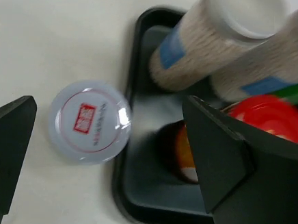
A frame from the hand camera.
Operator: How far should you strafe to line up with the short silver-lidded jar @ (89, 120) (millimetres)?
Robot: 15mm to the left
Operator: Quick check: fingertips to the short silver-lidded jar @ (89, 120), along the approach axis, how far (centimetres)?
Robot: 1.3cm
